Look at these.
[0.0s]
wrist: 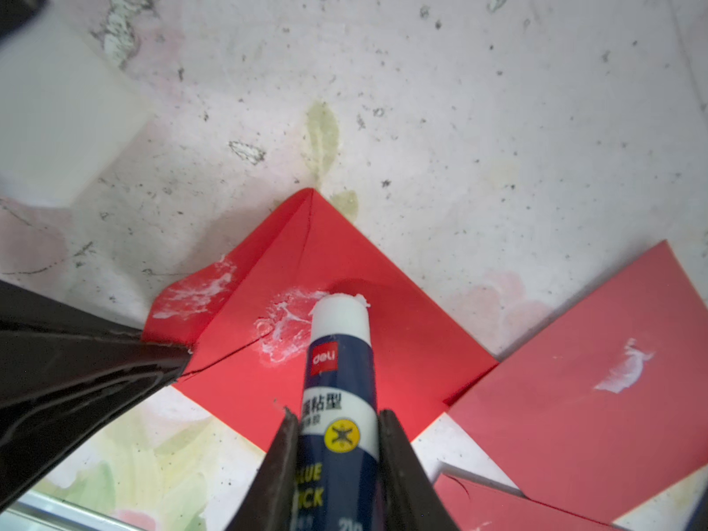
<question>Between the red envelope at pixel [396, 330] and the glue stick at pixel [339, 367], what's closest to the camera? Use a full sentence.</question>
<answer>Weighing the red envelope at pixel [396, 330] against the glue stick at pixel [339, 367] for camera distance, the nearer is the glue stick.</answer>
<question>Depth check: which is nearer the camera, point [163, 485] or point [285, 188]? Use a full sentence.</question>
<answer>Of point [163, 485] and point [285, 188], the shallower in depth is point [285, 188].</answer>
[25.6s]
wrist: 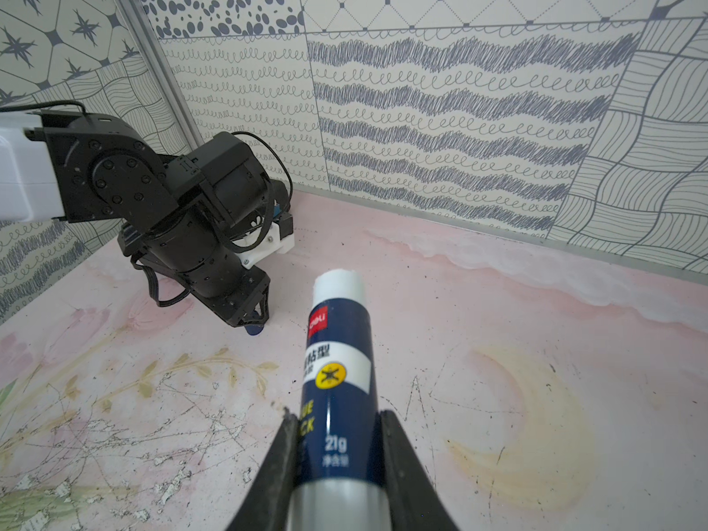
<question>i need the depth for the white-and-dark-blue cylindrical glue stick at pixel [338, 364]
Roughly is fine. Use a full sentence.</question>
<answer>Looking through the camera, the white-and-dark-blue cylindrical glue stick at pixel [338, 364] is about 4 inches away.</answer>
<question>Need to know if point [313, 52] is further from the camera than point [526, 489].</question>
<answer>Yes.</answer>
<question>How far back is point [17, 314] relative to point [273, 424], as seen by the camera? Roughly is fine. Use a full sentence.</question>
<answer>Compared with point [273, 424], point [17, 314] is farther from the lens by 6 inches.</answer>
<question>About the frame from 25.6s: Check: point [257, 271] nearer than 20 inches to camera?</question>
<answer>Yes.</answer>
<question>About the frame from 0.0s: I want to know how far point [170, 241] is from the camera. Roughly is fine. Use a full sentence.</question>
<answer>Judging by eye, point [170, 241] is 5 inches from the camera.</answer>
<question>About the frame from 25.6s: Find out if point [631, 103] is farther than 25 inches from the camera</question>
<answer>No.</answer>
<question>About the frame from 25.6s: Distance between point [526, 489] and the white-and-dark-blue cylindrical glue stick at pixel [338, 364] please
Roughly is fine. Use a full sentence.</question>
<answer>Taking depth into account, point [526, 489] and the white-and-dark-blue cylindrical glue stick at pixel [338, 364] are 12 inches apart.</answer>
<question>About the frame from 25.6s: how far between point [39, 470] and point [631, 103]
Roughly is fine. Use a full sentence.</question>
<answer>Point [631, 103] lies at a distance from point [39, 470] of about 31 inches.</answer>
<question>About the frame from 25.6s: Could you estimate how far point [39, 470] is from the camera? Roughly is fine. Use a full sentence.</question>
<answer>The depth of point [39, 470] is 13 inches.</answer>
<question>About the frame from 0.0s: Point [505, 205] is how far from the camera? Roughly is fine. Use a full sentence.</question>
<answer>The depth of point [505, 205] is 5 inches.</answer>
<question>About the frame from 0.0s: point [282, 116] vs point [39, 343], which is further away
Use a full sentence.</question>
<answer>Seen from the camera, of point [282, 116] and point [39, 343] the further one is point [282, 116].</answer>
